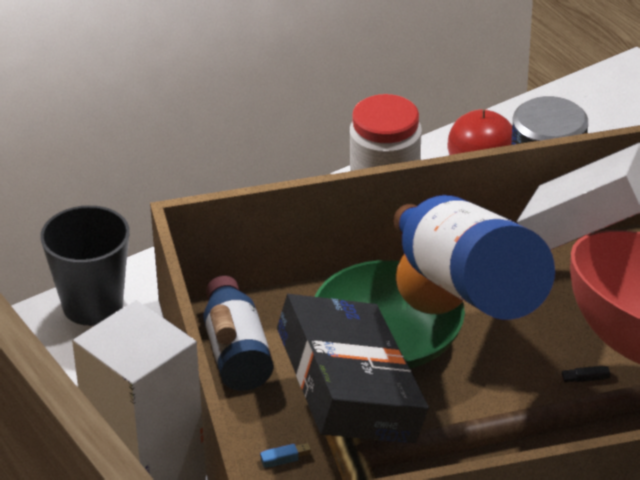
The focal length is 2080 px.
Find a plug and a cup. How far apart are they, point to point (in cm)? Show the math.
Plug: at (284, 454), depth ≈ 181.5 cm
Cup: at (87, 261), depth ≈ 190.0 cm
Difference across the image ≈ 24.7 cm
Depth difference = 190.0 − 181.5 = 8.5 cm
Distance = √(difference across the image² + depth difference²) = √(24.7² + 8.5²) = 26.1 cm
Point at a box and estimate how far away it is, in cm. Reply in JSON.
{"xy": [351, 369], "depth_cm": 176.4}
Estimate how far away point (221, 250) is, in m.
1.96
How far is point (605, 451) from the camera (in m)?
1.67
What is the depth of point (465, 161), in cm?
196.3
